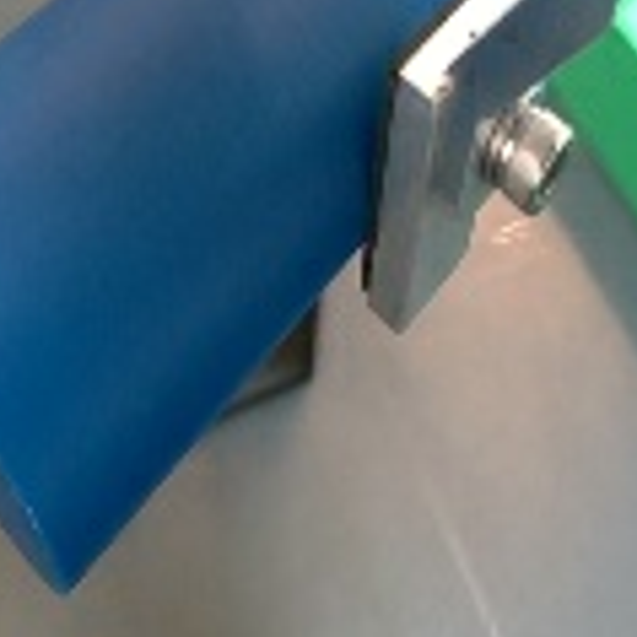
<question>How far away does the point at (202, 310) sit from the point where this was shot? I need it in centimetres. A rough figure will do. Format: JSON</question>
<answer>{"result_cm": 11}</answer>
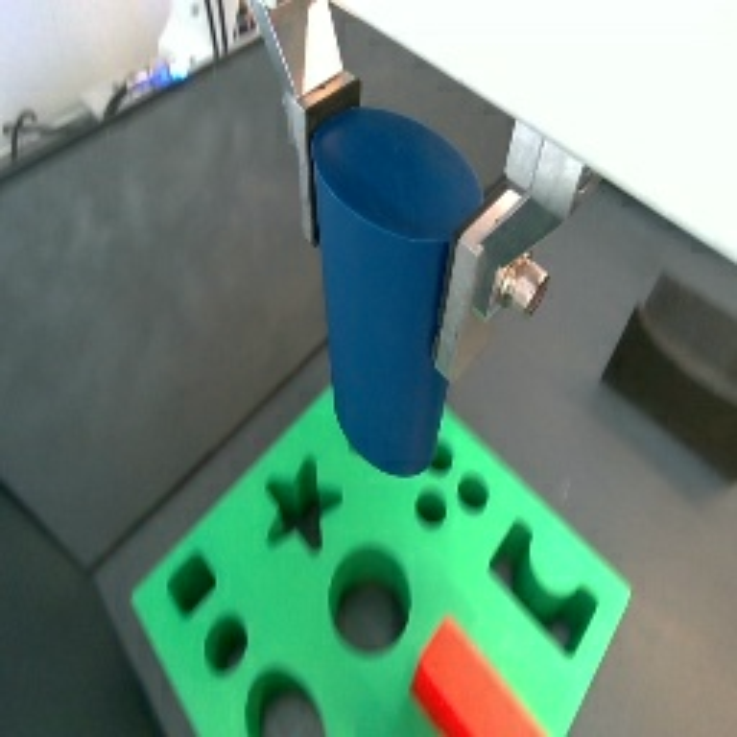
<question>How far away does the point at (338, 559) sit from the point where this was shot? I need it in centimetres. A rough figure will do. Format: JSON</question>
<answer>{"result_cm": 30}</answer>
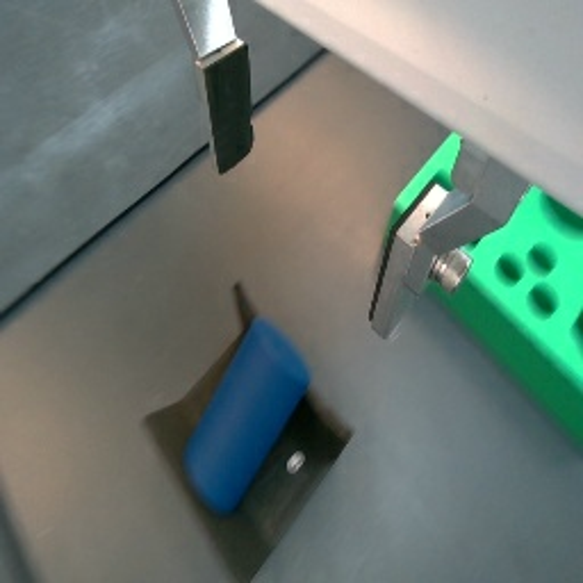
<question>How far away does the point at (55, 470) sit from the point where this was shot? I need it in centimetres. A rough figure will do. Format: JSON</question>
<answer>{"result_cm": 30}</answer>
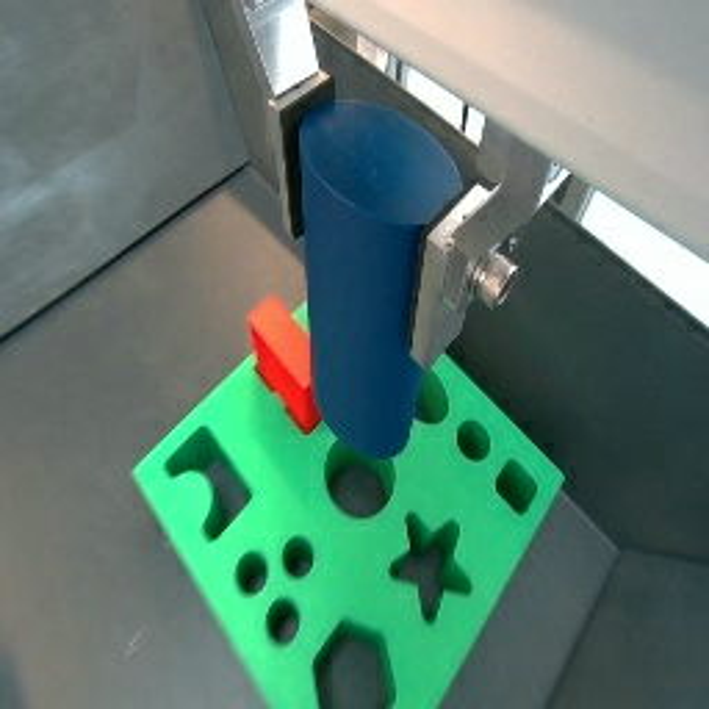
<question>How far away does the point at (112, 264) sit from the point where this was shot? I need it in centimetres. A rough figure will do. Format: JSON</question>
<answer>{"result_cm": 46}</answer>
